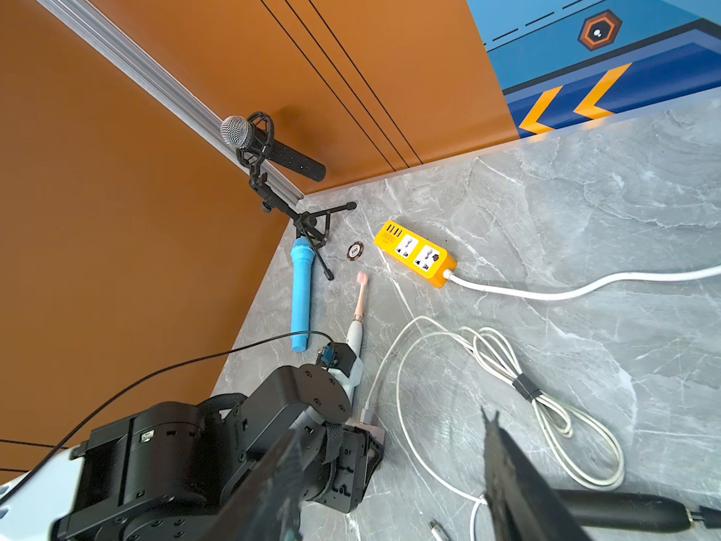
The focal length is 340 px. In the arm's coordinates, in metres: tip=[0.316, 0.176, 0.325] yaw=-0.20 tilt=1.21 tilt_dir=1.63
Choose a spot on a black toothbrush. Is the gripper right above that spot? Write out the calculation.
Black toothbrush: at (610, 510)
Spot straight below the gripper: (587, 510)
Error right in the picture ≈ 0.017 m
Error up in the picture ≈ -0.001 m
Picture right, in the arm's axes = (cos(yaw), sin(yaw)) = (cos(-0.20), sin(-0.20)) = (0.980, -0.199)
Picture up, in the arm's axes = (-sin(yaw), cos(yaw)) = (0.199, 0.980)
Move = error right × picture right + error up × picture up = 0.017 × (0.980, -0.199) + (-0.001) × (0.199, 0.980) = (0.016, -0.004) m
Target = tip + move = (0.316, 0.176) + (0.016, -0.004) = (0.332, 0.172) m
Length of the move = √(0.016² + (-0.004)²) = 0.016 m
Lined up (within 0.02 m)? 0.016 < 0.02, so yes
